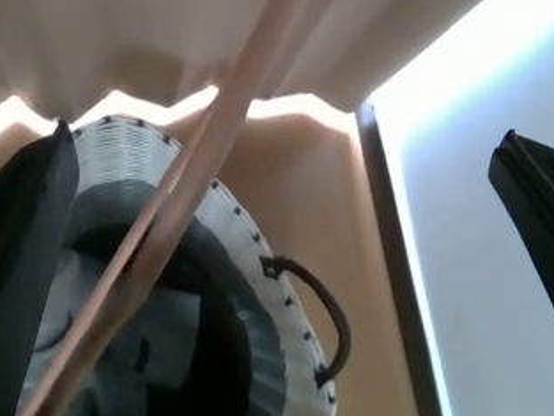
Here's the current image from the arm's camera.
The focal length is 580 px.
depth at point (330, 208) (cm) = 116.1
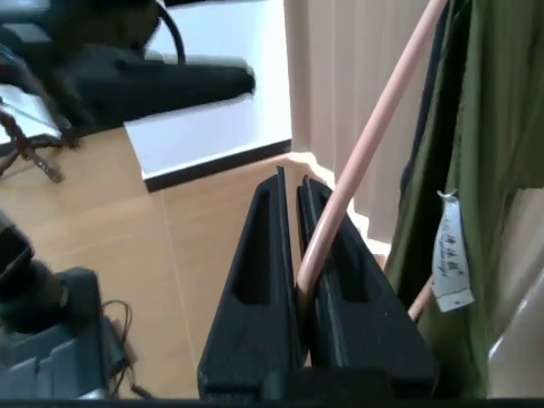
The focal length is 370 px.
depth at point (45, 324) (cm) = 48.8
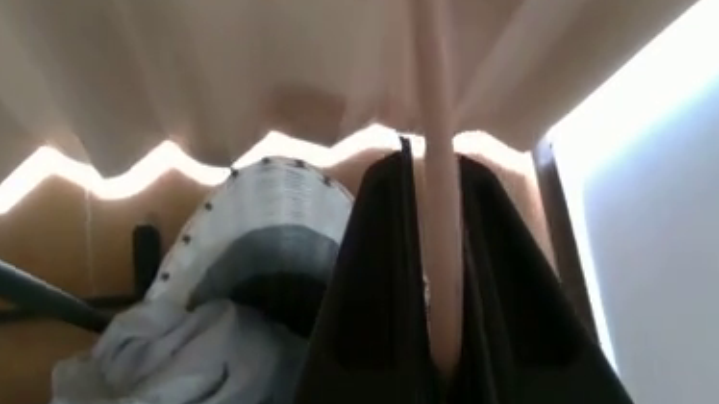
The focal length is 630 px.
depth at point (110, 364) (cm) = 55.7
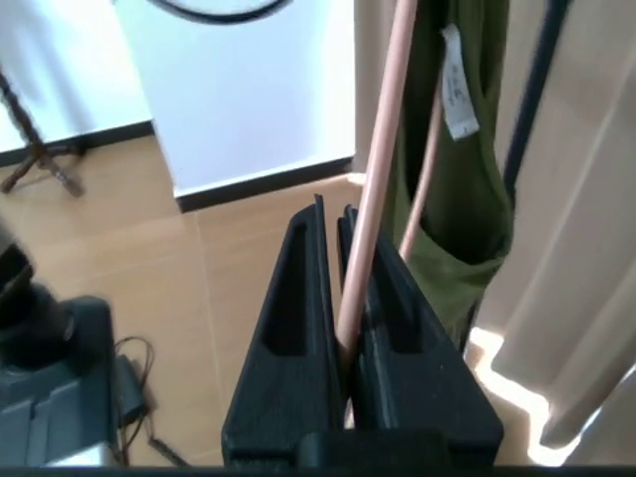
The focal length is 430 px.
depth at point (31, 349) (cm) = 44.8
